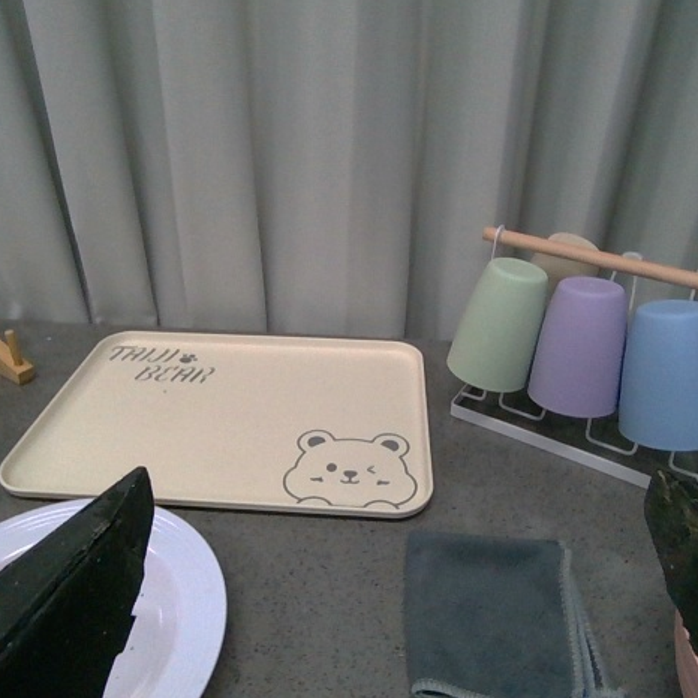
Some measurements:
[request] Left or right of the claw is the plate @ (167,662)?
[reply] Left.
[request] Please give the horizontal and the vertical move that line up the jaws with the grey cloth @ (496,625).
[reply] Shift 3.8 in to the right and 11.3 in down.
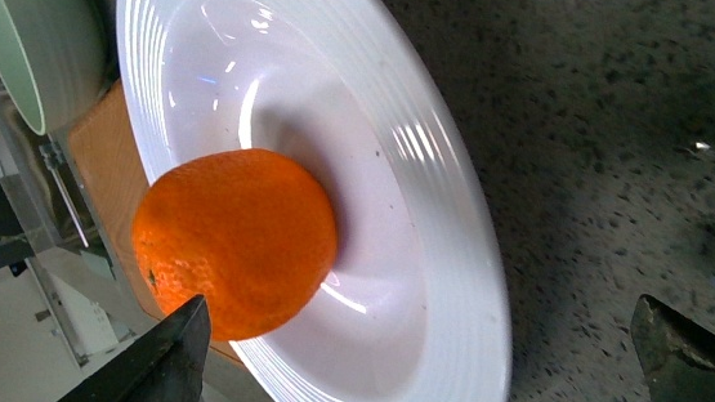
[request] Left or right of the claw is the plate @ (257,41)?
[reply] Left.
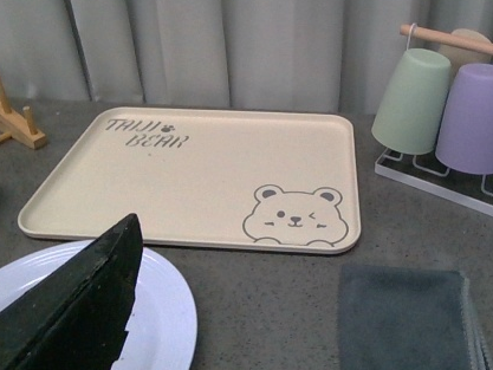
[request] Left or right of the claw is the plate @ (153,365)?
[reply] Left.
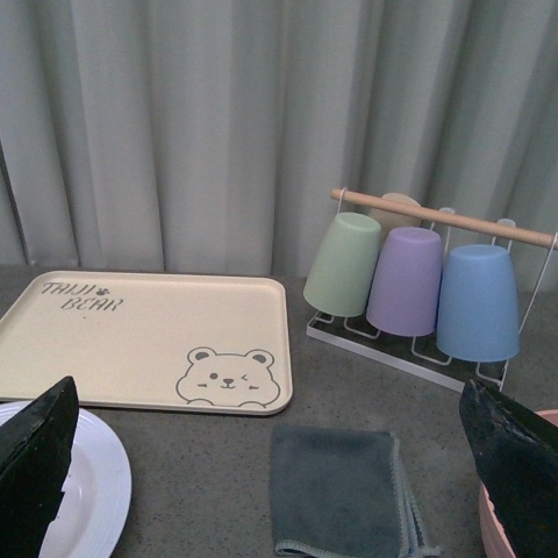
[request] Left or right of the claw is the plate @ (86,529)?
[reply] Left.
